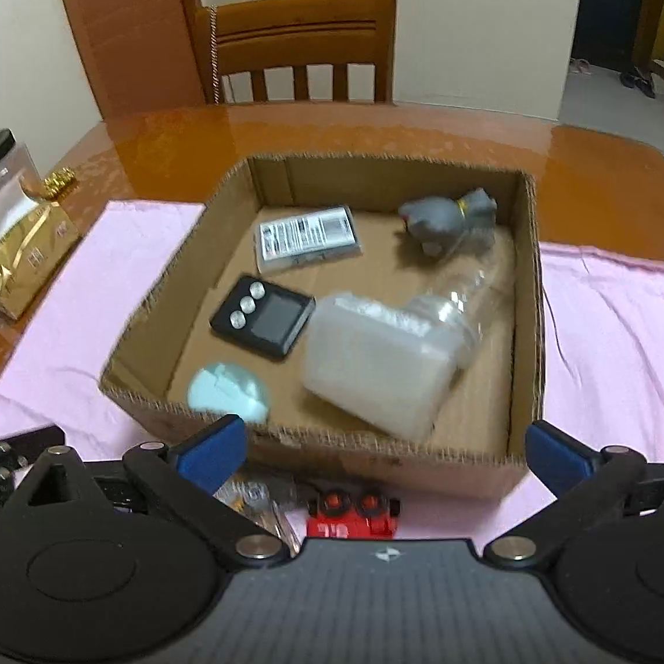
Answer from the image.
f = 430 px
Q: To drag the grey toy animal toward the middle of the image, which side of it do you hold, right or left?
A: left
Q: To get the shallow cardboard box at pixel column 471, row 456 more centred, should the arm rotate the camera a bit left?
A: no
